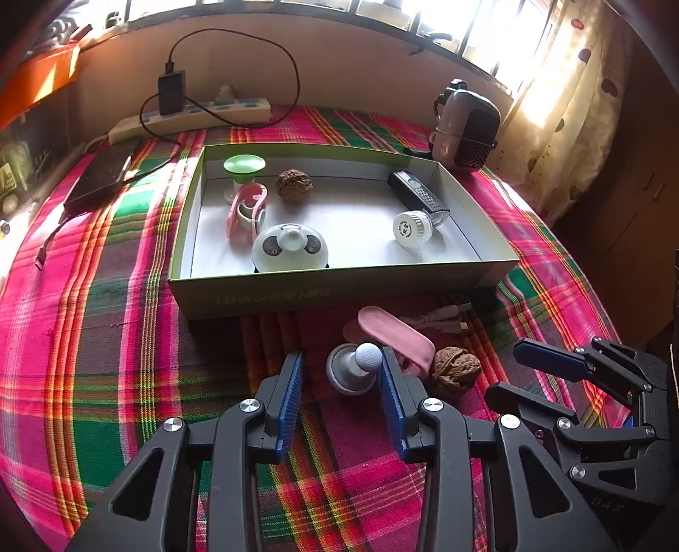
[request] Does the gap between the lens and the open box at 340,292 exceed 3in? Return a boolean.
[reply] True
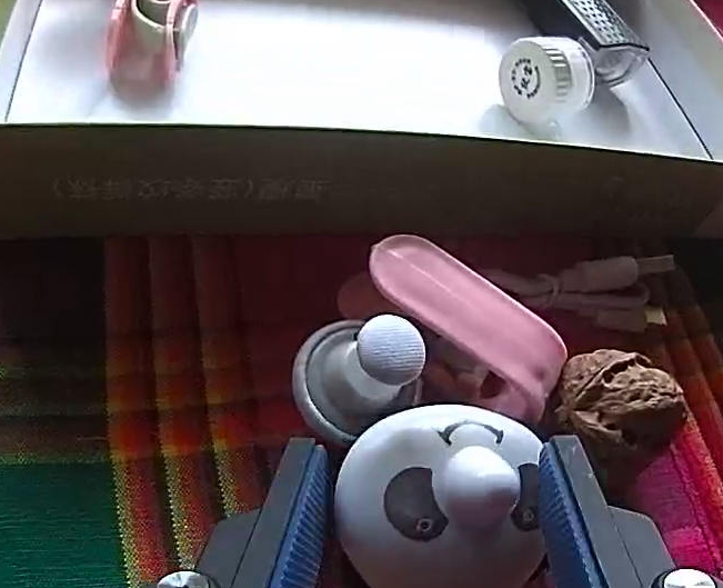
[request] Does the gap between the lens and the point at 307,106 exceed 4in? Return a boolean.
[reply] True
